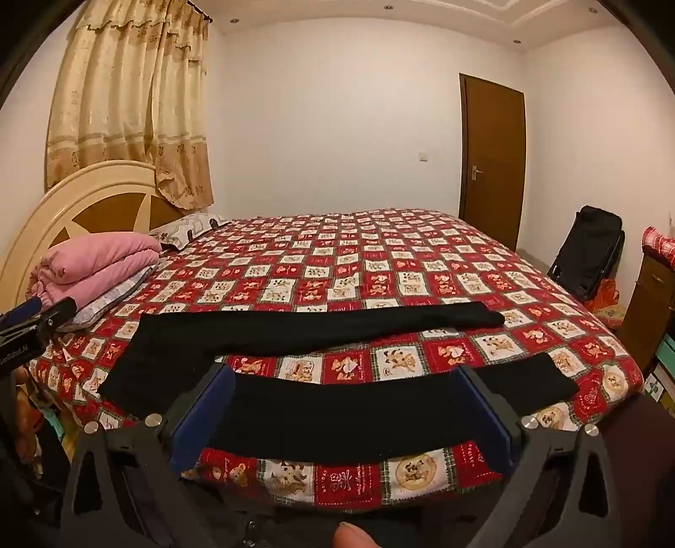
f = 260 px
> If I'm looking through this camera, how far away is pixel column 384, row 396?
~14.2 inches
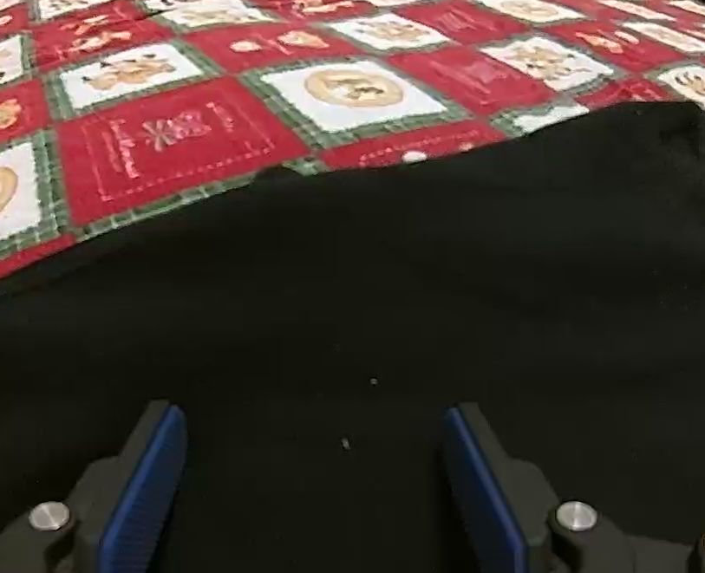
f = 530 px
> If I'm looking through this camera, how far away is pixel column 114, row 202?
~7.1 inches
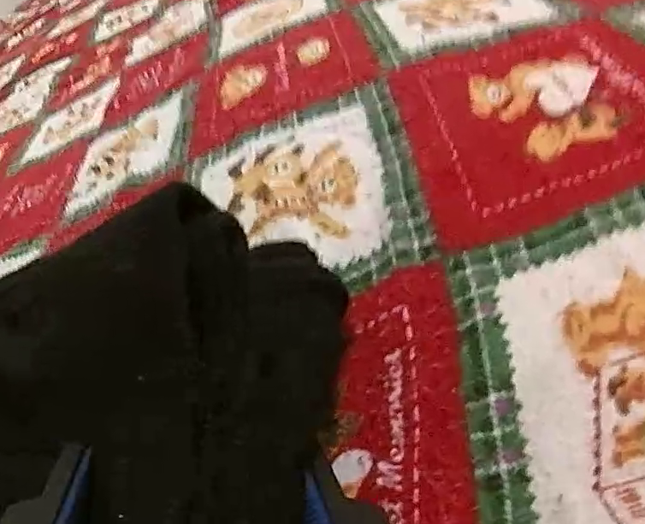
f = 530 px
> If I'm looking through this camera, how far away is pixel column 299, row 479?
~4.0 inches
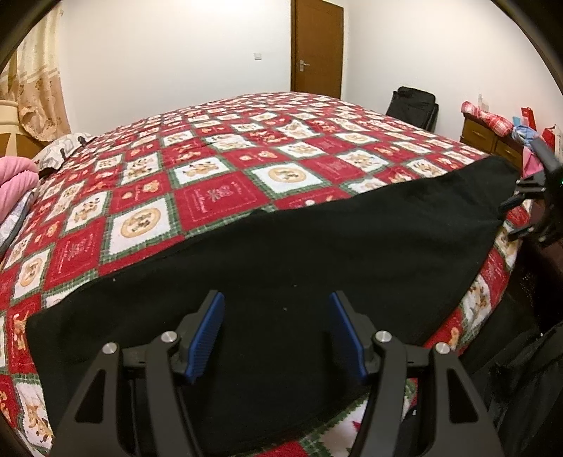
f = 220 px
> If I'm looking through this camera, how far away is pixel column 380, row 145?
~15.7 inches
